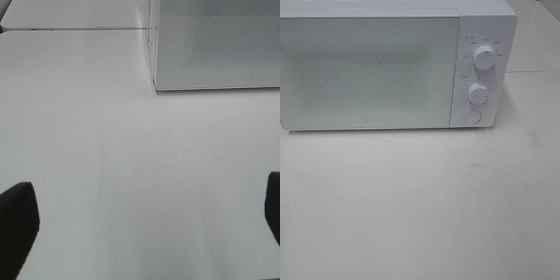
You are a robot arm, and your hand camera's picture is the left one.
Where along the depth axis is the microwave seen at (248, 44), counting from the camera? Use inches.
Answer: 18.3 in
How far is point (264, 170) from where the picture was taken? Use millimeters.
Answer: 431 mm
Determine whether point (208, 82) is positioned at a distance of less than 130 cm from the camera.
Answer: yes
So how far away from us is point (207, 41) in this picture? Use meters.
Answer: 0.457 m
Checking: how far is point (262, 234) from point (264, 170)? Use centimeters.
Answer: 10.2 cm
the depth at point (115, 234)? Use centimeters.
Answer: 37.5 cm
